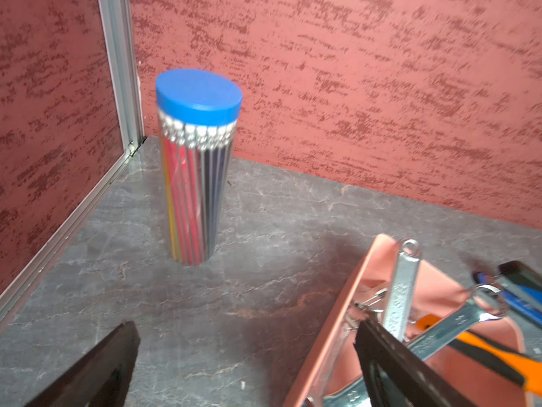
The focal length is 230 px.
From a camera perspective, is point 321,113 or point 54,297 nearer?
point 54,297

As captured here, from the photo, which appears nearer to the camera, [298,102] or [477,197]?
[298,102]

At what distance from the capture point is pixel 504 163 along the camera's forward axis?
50.8 centimetres

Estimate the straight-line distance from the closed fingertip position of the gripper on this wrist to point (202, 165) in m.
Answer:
0.130

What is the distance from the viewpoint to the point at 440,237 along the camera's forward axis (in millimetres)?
488

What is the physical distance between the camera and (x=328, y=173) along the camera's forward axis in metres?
0.527

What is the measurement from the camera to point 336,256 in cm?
37.6

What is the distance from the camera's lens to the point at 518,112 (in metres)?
0.440

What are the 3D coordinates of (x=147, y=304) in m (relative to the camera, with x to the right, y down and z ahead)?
(-0.138, 0.106, 0.243)

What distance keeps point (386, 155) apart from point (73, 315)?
0.557m

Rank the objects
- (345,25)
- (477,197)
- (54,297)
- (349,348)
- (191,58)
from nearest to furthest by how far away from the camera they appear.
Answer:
(54,297) < (349,348) < (345,25) < (191,58) < (477,197)

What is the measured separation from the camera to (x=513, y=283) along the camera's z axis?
39.9 cm

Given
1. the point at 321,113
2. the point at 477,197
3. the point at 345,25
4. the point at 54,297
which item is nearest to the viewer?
the point at 54,297

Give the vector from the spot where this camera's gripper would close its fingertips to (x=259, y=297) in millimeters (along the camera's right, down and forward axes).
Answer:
(-6, 62, 195)

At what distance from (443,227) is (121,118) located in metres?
0.678

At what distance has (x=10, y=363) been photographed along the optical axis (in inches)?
6.98

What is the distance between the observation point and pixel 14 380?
0.172 m

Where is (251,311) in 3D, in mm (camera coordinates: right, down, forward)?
(-25, 121, 276)

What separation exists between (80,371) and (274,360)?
0.739 ft

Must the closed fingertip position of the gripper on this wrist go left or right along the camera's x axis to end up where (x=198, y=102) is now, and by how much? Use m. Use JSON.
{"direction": "left", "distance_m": 0.042}

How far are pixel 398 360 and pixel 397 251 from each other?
0.818 feet

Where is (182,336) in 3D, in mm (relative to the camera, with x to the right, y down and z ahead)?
(-94, 132, 234)

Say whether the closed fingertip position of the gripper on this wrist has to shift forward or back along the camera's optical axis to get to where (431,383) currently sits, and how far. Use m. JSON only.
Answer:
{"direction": "back", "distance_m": 0.028}

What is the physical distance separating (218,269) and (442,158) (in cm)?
49.0

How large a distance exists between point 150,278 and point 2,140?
205mm

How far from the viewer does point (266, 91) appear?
16.34 inches

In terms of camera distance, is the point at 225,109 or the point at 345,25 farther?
the point at 345,25
